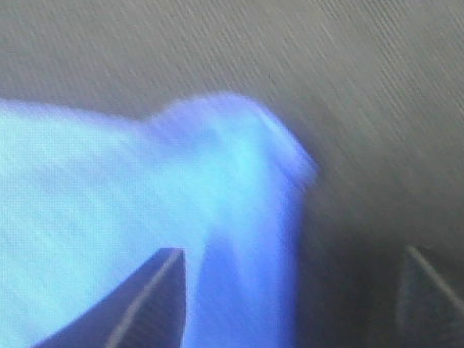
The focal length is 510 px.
How far must the arm move sideways so the gripper is aligned with the grey cloth at [437, 59]? Use a full sentence. Answer: I need to move sideways to line up with the grey cloth at [437, 59], and the move is 4.9 centimeters right.
Estimate the distance between the camera and the grey cloth at [437, 59]. Use a full sentence. Answer: From the lens, the grey cloth at [437, 59] is about 16.8 centimeters away.
What's the vertical misalignment between the gripper heading and the grey cloth at [437, 59], seen in the wrist cam? Use a full sentence. Answer: Viewed through the wrist-mounted camera, the grey cloth at [437, 59] is displaced vertically from the gripper's boresight by 4.0 centimeters up.
